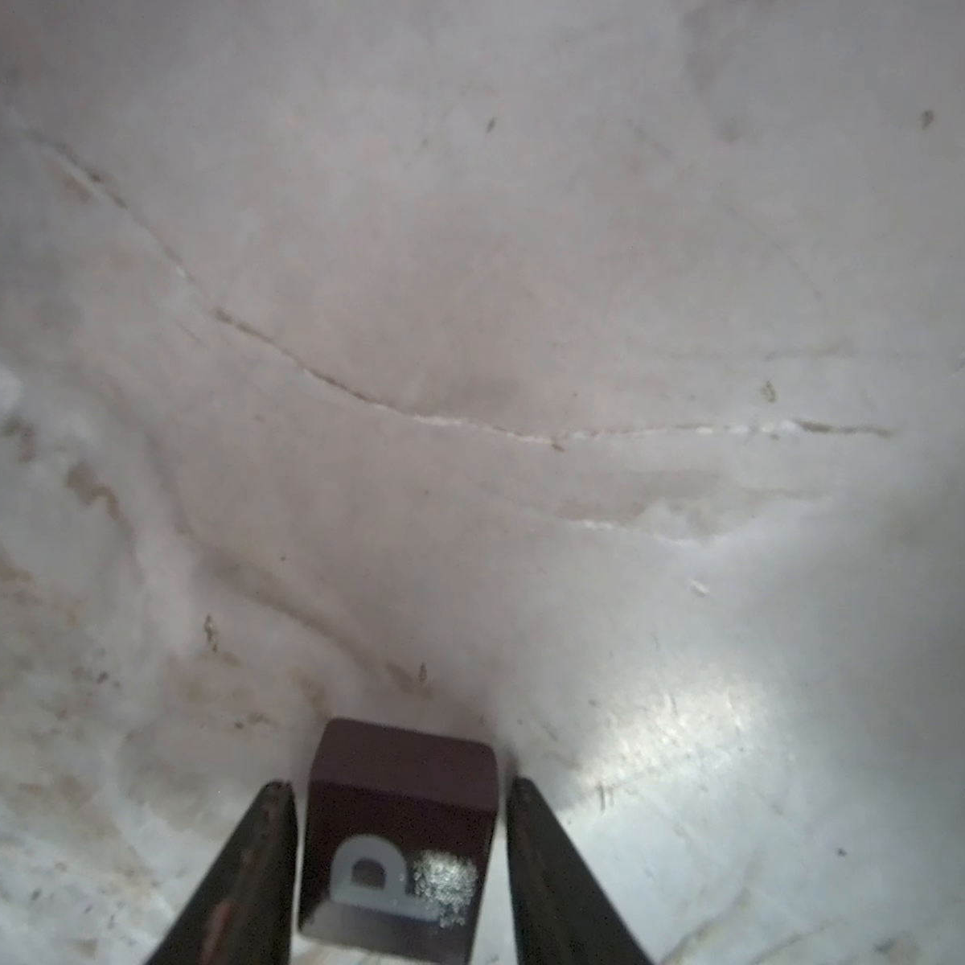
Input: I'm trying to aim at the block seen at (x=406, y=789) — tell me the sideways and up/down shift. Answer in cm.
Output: 0.0 cm right / 1.2 cm up
